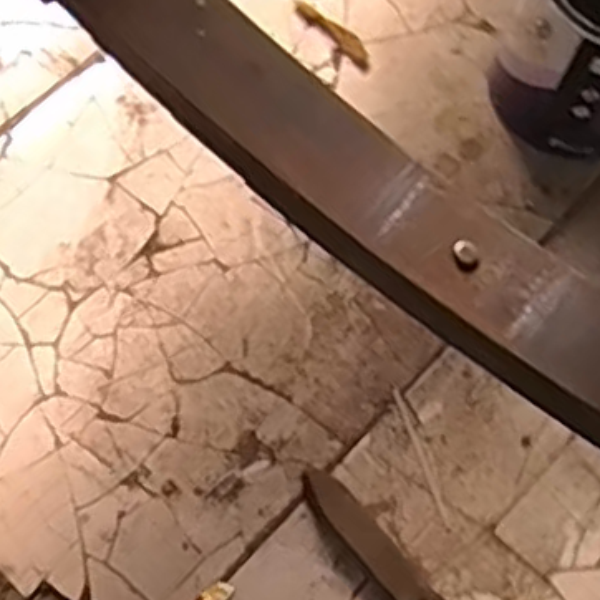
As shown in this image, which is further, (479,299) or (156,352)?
(156,352)

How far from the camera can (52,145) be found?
0.809m

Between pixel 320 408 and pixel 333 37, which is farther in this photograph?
pixel 333 37

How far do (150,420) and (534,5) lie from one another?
429 mm

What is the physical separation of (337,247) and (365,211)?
2.6 cm

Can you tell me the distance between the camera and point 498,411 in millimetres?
734

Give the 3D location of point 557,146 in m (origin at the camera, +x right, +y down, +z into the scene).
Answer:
(0.219, -0.130, 0.802)

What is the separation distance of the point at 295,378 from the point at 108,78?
0.320m

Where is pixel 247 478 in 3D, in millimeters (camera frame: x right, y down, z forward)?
(-39, 134, 709)

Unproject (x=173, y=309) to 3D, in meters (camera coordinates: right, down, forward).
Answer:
(-0.102, 0.007, 0.760)

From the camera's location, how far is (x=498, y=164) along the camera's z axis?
0.812 metres

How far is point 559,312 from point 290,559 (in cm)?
29.5

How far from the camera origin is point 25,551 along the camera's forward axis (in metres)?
0.684

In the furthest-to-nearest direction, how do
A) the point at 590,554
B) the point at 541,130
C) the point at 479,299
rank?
the point at 541,130 → the point at 590,554 → the point at 479,299

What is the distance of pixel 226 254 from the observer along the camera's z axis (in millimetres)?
780

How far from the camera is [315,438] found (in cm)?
72.2

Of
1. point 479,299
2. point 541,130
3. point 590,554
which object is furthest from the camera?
point 541,130

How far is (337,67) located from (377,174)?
35.6 centimetres

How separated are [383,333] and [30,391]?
0.280m

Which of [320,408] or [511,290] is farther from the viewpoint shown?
[320,408]

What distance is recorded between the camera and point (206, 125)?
524 millimetres

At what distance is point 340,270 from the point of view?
775mm

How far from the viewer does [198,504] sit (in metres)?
0.699
